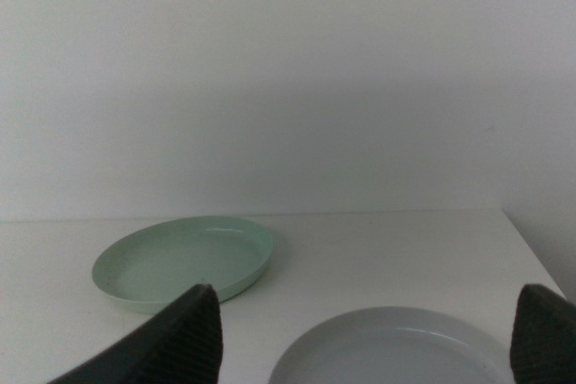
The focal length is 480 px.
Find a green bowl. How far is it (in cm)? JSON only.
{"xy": [184, 261], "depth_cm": 53.0}
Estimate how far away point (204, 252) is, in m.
0.553
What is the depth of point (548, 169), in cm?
64.4
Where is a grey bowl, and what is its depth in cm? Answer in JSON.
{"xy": [389, 347], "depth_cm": 39.6}
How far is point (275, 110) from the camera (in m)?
0.613
